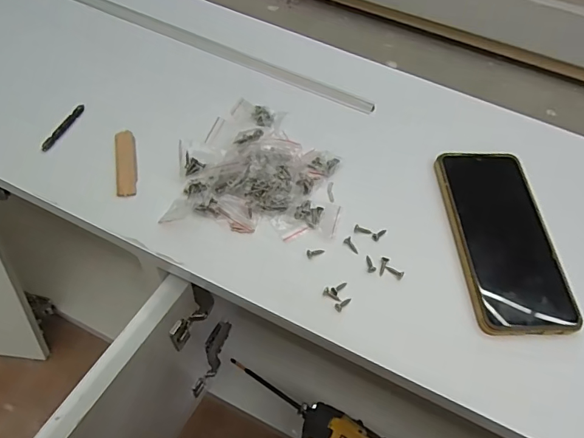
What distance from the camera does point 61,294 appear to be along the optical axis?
81.7 centimetres

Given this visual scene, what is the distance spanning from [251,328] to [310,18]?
1.340 meters

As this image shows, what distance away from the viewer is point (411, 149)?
1.455ft

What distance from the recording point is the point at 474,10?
1.592 m

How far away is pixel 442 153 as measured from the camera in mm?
438

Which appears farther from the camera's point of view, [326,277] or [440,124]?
[440,124]

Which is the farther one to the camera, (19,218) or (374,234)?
(19,218)

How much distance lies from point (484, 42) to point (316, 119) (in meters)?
1.440

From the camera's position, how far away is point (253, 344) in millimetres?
764

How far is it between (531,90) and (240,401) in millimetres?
1435

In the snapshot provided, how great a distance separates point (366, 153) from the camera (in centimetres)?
44.0

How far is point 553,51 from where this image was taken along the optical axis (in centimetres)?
154.6

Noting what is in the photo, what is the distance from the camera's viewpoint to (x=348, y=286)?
36.6cm

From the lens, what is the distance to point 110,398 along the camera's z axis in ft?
1.226

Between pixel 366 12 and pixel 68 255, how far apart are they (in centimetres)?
138.6

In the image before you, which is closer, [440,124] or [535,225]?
[535,225]

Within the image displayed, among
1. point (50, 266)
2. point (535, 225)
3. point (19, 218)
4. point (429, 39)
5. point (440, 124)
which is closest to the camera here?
point (535, 225)

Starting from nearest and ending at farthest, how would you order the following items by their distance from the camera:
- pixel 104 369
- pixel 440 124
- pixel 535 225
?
pixel 104 369, pixel 535 225, pixel 440 124

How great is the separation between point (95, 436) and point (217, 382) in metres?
0.404

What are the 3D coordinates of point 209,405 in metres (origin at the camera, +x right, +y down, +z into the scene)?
(-0.146, 0.330, 0.779)

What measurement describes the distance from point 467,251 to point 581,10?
1475 millimetres

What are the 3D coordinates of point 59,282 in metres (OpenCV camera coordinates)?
(-0.433, 0.119, 0.804)

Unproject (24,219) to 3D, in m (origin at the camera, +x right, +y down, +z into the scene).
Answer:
(-0.426, 0.000, 0.685)
